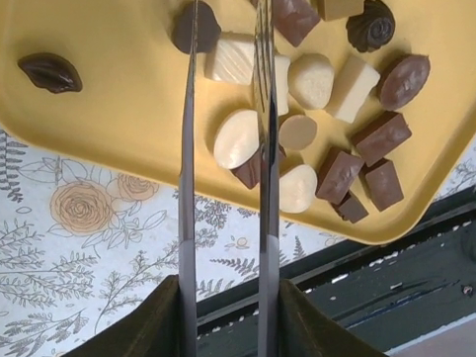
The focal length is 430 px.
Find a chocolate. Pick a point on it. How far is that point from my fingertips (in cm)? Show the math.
Where the fingertips would meet: at (231, 284), depth ≈ 14.9 cm
Chocolate: at (385, 133), depth ≈ 27.9 cm
Ahead = object depth - fingertip depth = 27.9 - 14.9 = 13.0 cm
Right of the fingertips ≈ 9.9 cm
Down from the fingertips ≈ -8.2 cm
Straight-line distance = √(ahead² + right² + down²) = √(13.0² + 9.9² + (-8.2)²) = 18.3 cm
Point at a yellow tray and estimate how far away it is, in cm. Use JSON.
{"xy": [475, 27], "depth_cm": 27.0}
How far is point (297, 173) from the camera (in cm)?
27.9
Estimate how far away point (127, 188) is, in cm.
28.0
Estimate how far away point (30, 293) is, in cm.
30.5
